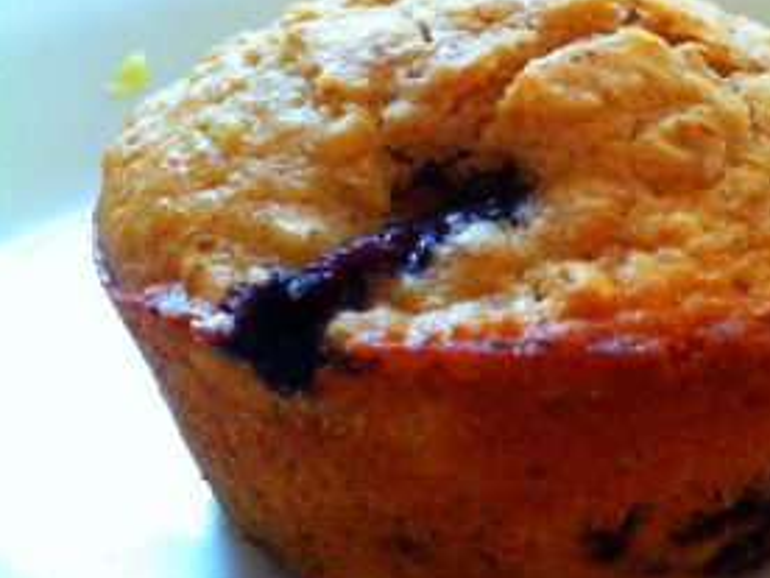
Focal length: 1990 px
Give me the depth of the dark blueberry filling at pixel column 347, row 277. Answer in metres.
That's 0.160m.
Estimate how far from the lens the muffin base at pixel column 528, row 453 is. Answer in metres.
That's 0.161m.
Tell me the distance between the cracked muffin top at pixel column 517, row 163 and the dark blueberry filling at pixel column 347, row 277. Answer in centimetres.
I get 1.9cm.
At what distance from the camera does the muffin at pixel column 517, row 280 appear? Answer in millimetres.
Depth: 161mm.
